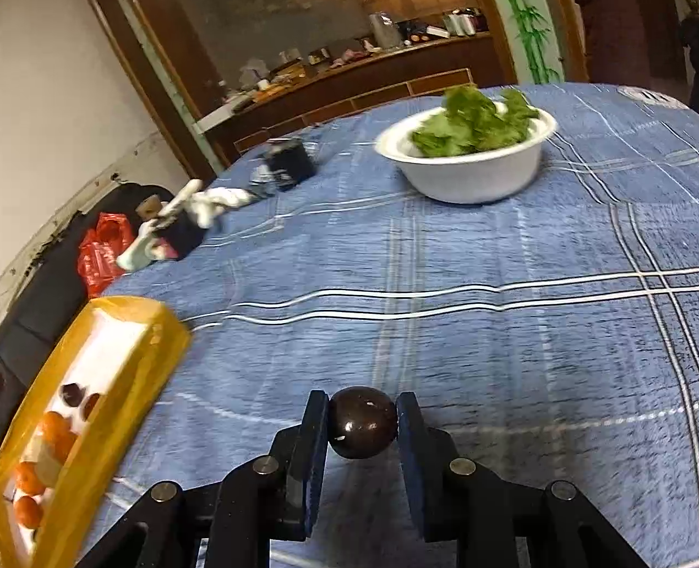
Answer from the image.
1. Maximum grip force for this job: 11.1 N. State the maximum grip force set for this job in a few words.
11.1 N
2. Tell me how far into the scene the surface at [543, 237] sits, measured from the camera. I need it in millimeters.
188 millimeters
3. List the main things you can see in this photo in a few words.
Tablecloth, bowl of greens, yellow-edged box with round items, red plastic bag, gripper, dark ball
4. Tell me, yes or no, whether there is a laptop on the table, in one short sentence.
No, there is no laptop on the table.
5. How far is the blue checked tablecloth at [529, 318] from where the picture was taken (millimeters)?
154 millimeters
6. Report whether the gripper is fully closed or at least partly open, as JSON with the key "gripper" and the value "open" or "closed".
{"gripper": "open"}
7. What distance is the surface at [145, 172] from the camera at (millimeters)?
1479 millimeters
